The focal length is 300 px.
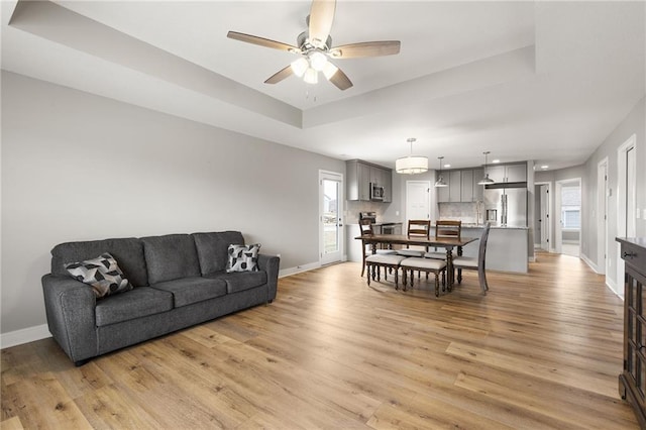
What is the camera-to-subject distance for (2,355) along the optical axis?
2.51 meters

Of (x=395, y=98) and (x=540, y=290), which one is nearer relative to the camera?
(x=395, y=98)

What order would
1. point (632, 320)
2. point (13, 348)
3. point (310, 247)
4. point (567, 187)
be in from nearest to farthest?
point (632, 320) < point (13, 348) < point (310, 247) < point (567, 187)

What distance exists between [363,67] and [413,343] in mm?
2807

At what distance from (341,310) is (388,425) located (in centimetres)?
198

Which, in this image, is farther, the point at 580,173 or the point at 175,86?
the point at 580,173

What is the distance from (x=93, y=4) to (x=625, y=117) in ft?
19.8

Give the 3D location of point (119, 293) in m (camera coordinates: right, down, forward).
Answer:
(-1.92, 0.74, 2.80)

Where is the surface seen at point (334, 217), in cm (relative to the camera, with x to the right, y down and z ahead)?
(28, 6, 704)

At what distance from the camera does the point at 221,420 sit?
5.74 ft

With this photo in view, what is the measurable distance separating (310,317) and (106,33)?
3.35 metres

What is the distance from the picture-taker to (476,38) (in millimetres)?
2621

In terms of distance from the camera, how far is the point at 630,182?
3.93 m

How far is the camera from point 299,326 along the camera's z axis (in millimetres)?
3166

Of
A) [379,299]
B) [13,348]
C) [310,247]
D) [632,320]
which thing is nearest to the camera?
[632,320]

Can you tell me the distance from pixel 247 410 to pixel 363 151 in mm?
5191

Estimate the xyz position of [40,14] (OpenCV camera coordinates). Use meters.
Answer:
(-2.11, -1.50, 2.22)

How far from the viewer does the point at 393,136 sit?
4.90m

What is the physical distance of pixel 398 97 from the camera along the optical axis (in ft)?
11.4

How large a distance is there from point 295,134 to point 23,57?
10.2 ft

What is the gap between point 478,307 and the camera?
3.76 metres

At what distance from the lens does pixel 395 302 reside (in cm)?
396

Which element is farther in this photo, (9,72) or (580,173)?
(580,173)
